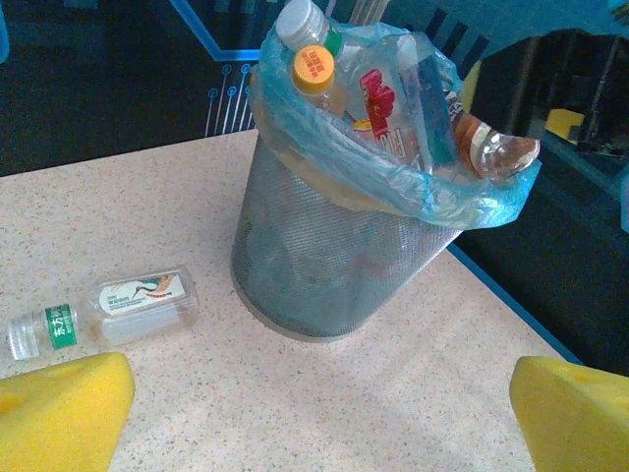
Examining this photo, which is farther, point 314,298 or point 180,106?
point 180,106

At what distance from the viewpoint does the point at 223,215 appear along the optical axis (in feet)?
1.85

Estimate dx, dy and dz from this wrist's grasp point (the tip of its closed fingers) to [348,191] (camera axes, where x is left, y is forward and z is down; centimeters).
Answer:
(-2.3, 18.0, -6.6)

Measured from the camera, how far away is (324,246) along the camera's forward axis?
1.195 feet

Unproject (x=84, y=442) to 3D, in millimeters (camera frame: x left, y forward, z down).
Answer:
(47, 77, 42)

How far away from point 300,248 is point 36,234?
0.32m

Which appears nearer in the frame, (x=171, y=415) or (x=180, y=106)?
(x=171, y=415)

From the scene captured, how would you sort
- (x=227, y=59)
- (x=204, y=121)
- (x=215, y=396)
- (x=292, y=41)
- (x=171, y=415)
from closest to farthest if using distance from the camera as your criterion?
(x=292, y=41), (x=171, y=415), (x=215, y=396), (x=227, y=59), (x=204, y=121)

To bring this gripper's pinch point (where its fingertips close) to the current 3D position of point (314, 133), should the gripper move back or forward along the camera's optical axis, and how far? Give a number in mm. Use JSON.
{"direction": "forward", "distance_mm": 175}

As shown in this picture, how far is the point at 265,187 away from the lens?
0.38 m

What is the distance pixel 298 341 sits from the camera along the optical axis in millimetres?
471

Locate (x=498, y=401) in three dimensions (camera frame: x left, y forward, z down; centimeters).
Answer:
(-25.1, 51.6, 22.6)

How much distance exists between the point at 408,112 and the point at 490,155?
7.4cm

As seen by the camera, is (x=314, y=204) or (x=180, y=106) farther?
(x=180, y=106)

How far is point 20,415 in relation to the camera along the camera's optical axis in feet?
0.20

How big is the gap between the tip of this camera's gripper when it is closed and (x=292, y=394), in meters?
0.36

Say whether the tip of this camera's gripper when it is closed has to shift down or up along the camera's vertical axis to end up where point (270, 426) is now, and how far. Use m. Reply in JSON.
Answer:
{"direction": "down", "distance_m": 0.163}

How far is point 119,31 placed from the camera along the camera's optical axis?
1.478ft

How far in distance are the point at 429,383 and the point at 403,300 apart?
0.13m

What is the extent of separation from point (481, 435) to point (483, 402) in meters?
0.04

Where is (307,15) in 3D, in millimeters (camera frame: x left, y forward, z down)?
(6, 314, -182)

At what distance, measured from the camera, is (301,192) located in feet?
1.12

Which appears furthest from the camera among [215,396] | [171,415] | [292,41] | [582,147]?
[215,396]

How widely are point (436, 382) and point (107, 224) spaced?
47.2cm

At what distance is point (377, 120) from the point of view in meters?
0.32

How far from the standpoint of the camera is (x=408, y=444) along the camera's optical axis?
0.43 metres

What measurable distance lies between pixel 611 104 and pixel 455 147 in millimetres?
105
